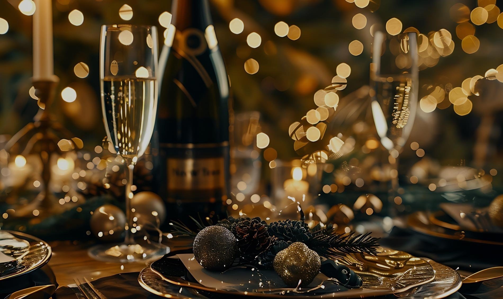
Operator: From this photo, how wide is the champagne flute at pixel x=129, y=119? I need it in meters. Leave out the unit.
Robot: 0.052
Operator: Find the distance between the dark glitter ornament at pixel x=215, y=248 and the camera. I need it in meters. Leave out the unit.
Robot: 0.618
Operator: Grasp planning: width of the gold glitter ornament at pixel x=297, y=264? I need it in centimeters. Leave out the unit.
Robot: 3.6
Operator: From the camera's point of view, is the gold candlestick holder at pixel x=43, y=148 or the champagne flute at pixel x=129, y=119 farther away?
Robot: gold candlestick holder
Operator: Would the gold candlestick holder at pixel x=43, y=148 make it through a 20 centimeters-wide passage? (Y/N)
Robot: Y
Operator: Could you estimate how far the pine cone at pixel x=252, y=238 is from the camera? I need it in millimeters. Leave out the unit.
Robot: 632
